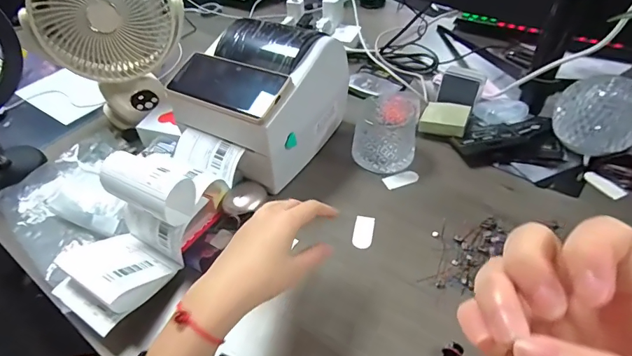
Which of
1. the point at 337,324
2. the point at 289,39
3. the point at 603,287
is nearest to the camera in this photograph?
the point at 603,287

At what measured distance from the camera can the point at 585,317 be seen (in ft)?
0.547

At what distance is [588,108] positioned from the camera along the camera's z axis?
55.2 centimetres

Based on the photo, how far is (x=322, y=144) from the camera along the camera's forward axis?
640 mm

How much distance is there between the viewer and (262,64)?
0.534 m

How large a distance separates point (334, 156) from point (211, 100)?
21.4 centimetres

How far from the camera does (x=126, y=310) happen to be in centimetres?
42.5

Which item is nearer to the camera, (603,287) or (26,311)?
(603,287)

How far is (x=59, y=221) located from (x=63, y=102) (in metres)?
0.417

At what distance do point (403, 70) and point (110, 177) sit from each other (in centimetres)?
57.9

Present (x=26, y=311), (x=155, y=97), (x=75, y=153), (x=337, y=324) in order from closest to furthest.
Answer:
(x=337, y=324) < (x=75, y=153) < (x=155, y=97) < (x=26, y=311)

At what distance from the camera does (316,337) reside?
430 millimetres

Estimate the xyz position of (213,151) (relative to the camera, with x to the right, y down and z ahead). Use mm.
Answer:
(-137, -36, 532)

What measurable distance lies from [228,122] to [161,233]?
158mm

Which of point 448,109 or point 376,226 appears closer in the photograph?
point 376,226

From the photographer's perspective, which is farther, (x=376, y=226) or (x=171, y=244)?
(x=376, y=226)

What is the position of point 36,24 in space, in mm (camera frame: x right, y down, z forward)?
(-400, -220, 552)

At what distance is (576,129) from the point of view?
22.20 inches

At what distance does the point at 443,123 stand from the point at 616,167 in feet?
0.728

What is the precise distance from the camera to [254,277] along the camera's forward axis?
0.329 meters

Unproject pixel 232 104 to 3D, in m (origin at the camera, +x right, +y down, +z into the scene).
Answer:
(-0.106, -0.093, 0.508)

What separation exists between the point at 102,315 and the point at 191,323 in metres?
0.188

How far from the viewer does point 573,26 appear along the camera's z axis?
23.22 inches
